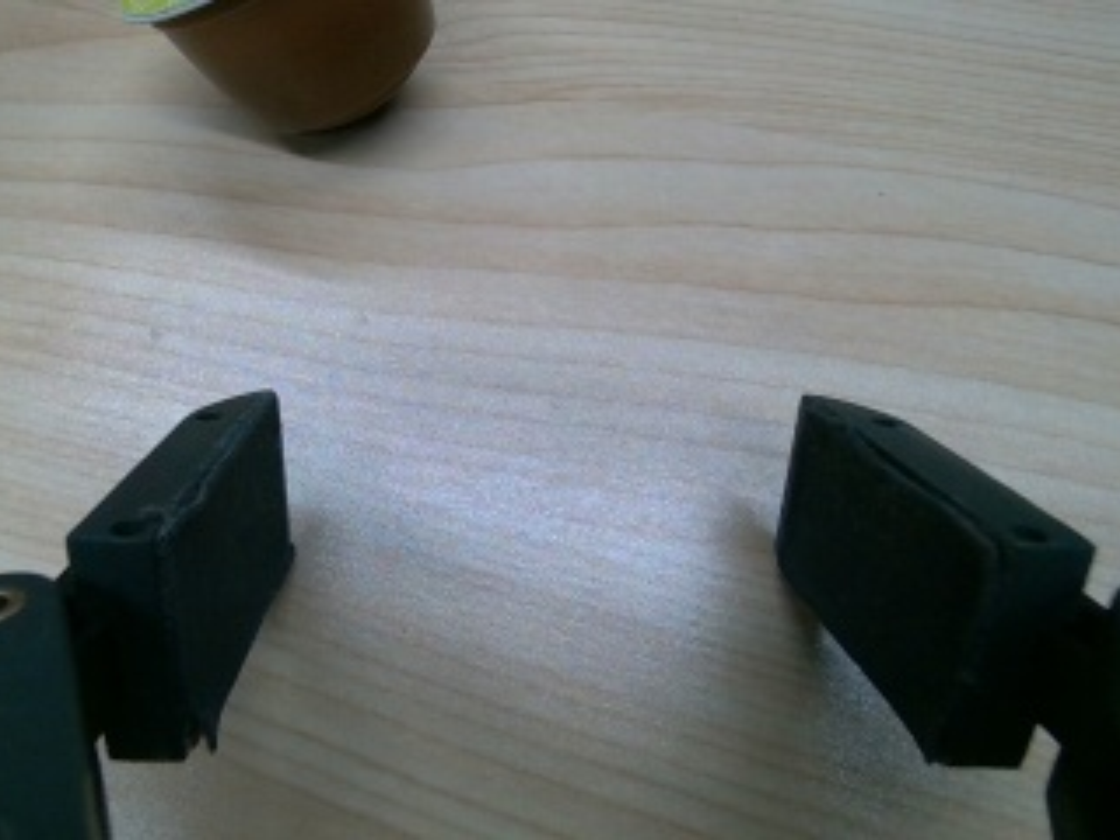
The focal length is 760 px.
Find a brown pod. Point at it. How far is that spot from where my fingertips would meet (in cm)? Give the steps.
Where the fingertips would meet: pixel (531, 464), depth ≈ 11.2 cm
Brown pod: pixel (309, 61), depth ≈ 12.2 cm
Ahead = object depth − fingertip depth = 12.2 − 11.2 = 1.0 cm
Right of the fingertips ≈ -3.5 cm
Down from the fingertips ≈ -6.4 cm
Straight-line distance = √(ahead² + right² + down²) = √(1.0² + (-3.5)² + (-6.4)²) = 7.4 cm
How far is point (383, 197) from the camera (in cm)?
13.6
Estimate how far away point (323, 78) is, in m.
0.125
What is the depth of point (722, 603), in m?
0.101
